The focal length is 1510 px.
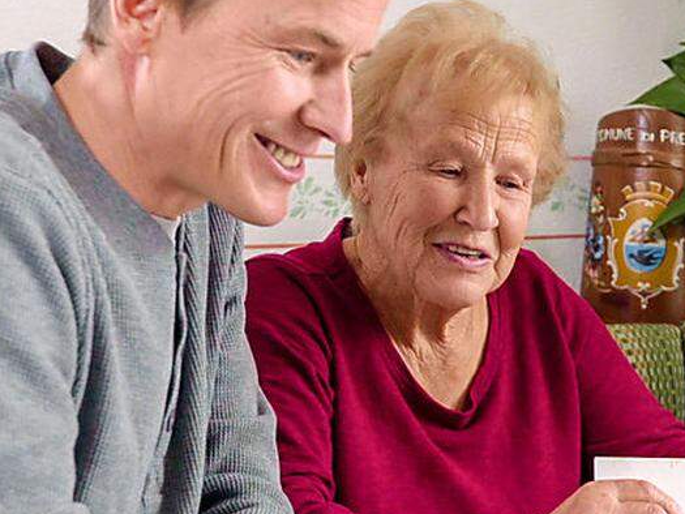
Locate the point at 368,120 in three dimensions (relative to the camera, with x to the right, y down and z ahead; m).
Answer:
(0.03, -0.16, 1.80)

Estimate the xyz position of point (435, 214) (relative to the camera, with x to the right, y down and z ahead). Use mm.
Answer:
(108, -49, 1747)

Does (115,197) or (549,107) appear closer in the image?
(115,197)

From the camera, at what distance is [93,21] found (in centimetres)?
115

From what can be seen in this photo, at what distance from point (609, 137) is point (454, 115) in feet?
4.53

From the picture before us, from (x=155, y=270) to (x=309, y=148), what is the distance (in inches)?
5.9

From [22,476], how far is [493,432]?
98 centimetres

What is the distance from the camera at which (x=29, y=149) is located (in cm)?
103

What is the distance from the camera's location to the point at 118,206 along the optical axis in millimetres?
1113

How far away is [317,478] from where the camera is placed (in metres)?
1.60

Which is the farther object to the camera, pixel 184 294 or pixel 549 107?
pixel 549 107

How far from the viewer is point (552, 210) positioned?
322cm

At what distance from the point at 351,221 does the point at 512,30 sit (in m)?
0.31

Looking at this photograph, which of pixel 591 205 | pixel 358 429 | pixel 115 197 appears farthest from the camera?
pixel 591 205

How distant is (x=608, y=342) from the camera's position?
1964 mm

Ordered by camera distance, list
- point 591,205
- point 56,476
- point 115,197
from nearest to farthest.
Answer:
1. point 56,476
2. point 115,197
3. point 591,205

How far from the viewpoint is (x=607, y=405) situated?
1906 millimetres

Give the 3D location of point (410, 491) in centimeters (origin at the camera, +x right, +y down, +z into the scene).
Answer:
(8, 27, 172)

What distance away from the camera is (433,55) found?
177 centimetres

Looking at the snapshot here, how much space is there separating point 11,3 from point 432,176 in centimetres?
120

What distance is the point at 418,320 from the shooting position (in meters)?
1.81

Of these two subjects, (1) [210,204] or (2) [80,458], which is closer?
(2) [80,458]

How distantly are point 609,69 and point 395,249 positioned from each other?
161cm
